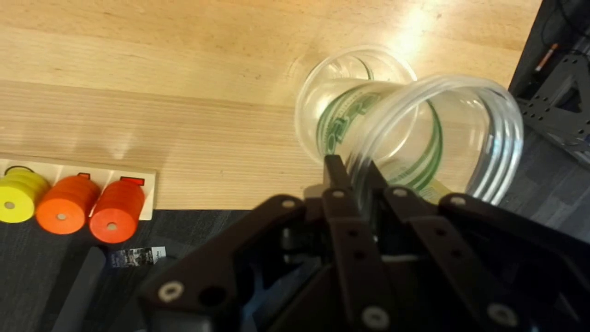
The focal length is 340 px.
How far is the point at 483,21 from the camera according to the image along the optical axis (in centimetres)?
36.3

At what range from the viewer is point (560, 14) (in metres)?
1.459

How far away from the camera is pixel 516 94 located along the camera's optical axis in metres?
1.582

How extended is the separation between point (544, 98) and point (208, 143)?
1620 mm

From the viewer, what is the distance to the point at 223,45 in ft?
1.019

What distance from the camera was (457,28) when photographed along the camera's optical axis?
0.359 meters

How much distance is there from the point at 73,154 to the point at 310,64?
24.3 cm

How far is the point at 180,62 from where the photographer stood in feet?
1.012

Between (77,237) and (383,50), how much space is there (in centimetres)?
139.8

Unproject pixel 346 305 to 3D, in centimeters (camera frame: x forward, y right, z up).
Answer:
(7.0, 1.0, -2.8)

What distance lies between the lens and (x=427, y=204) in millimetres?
126

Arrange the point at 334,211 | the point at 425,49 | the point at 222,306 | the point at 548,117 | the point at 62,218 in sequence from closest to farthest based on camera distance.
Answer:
the point at 222,306 → the point at 334,211 → the point at 62,218 → the point at 425,49 → the point at 548,117

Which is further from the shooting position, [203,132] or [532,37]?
[532,37]

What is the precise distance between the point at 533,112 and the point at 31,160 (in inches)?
68.55

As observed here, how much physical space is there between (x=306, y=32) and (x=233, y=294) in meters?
0.290

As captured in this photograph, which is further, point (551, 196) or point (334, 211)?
point (551, 196)

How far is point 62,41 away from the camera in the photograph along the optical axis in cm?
28.1

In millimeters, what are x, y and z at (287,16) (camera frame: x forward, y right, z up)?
(314, -8, 140)

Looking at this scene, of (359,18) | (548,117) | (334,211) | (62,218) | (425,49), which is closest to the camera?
(334,211)

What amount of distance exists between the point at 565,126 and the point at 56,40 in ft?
5.397

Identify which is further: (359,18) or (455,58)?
(455,58)

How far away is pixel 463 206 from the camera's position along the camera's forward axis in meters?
0.117

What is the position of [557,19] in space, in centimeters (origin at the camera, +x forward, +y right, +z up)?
(146.4, 112.7, 64.2)
